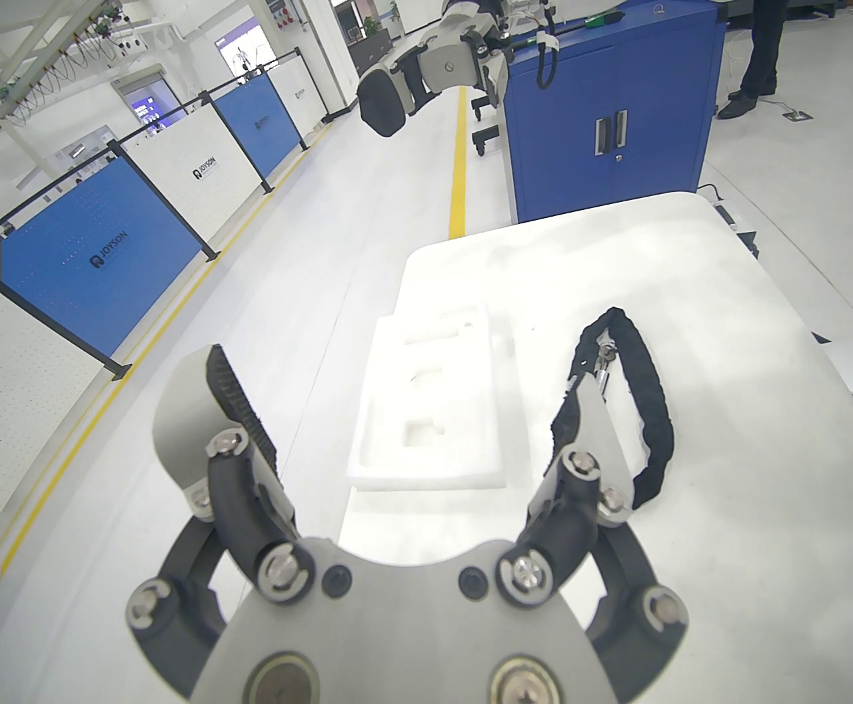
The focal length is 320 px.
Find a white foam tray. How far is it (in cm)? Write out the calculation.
Location: (428, 411)
Endpoints: (359, 408), (496, 395)
Apparent size = sqrt((496 - 359)^2 + (408 - 395)^2) = 138 px
Actual size: about 19.9 cm
Depth = focal length * actual size / apparent size = 320 * 19.9 / 138 = 46.1 cm
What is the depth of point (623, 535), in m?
0.075
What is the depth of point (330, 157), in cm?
405.4
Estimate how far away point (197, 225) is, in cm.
312.1
